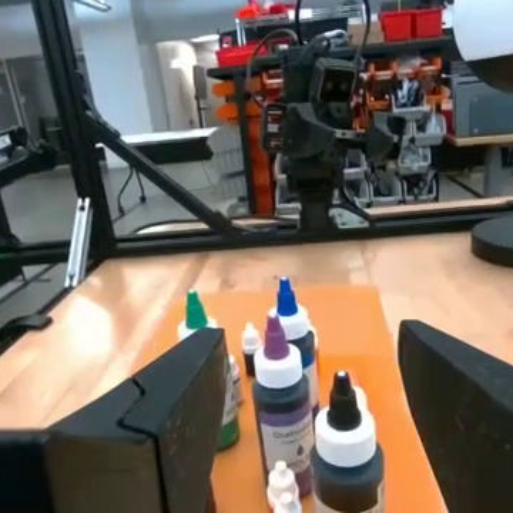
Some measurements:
For the next grasp on the bottle at (348,458), shift left or shift right?

right

Looking at the wrist camera feed, what's the up/down separation between the bottle at (348,458) and the gripper's pointing line (centimetres)?

10 centimeters down

Determine the axial distance between the fingertips and the bottle at (348,458). In centimetres, please.

approx. 7 centimeters

